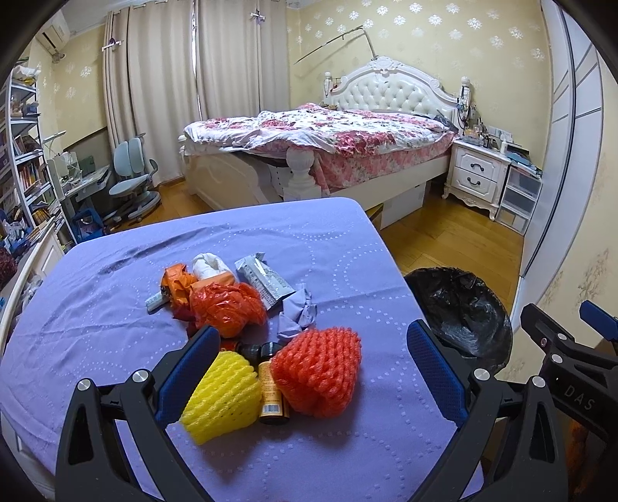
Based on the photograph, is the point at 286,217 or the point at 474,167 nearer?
the point at 286,217

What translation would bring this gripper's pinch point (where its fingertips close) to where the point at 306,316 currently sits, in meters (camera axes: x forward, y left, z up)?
(0.087, 0.004, -0.019)

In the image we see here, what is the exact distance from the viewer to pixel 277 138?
2.254 feet

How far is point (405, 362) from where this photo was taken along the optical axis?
18.8cm

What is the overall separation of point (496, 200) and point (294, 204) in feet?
6.240

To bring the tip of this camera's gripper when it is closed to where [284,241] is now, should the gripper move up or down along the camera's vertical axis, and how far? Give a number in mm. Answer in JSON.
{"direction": "up", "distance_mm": 61}

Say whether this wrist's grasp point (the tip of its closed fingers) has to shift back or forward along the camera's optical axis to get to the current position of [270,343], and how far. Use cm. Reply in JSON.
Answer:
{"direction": "forward", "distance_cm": 6.7}

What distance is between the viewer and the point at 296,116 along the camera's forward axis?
1.654 meters

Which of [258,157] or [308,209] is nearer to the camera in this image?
[308,209]

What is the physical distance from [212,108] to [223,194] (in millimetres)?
1782

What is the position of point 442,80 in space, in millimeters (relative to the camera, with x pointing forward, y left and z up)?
(1560, -1300, 1774)

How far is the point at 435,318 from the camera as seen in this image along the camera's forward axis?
0.452 m

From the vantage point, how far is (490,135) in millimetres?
1484

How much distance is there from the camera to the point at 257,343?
0.711ft

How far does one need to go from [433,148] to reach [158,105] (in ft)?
9.140

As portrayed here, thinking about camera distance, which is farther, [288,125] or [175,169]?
[175,169]

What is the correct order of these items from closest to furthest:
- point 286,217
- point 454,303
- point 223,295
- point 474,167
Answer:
point 223,295 → point 286,217 → point 454,303 → point 474,167

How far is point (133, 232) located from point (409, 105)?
101.38 inches

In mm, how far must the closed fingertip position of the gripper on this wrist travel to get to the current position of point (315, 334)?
47

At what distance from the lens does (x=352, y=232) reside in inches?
13.86

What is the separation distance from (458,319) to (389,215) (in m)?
1.080

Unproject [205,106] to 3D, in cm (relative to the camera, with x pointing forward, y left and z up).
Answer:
(223.2, 127.6, 185.4)

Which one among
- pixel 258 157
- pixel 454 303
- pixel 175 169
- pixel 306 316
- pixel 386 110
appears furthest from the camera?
pixel 175 169

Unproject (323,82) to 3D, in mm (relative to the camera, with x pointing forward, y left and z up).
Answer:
(2628, -176, 2467)

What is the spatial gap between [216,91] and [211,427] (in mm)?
3205

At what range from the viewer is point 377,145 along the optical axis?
940mm

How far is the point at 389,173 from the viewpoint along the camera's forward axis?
1148 millimetres
